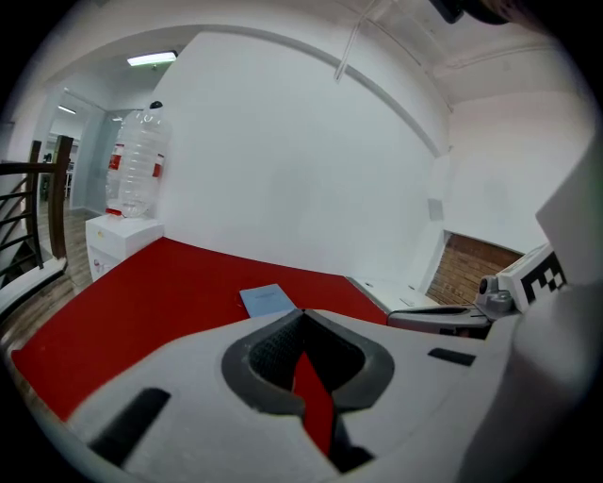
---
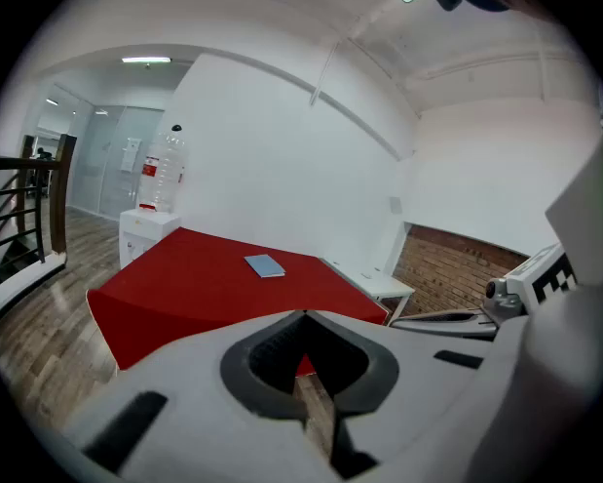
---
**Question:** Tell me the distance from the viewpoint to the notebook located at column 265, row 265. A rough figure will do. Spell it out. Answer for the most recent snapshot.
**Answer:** seventy-seven centimetres

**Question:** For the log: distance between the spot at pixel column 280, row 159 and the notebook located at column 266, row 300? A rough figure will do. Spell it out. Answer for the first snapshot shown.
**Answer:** sixty-six centimetres

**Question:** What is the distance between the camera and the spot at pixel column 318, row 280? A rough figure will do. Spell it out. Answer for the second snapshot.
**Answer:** eighty-five centimetres

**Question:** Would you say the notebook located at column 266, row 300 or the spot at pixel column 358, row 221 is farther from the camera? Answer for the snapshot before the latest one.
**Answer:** the spot at pixel column 358, row 221

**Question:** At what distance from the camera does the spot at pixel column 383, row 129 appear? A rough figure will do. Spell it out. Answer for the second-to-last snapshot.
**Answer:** seventy-eight centimetres

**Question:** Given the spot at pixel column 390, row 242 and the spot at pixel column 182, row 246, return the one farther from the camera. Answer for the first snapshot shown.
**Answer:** the spot at pixel column 390, row 242

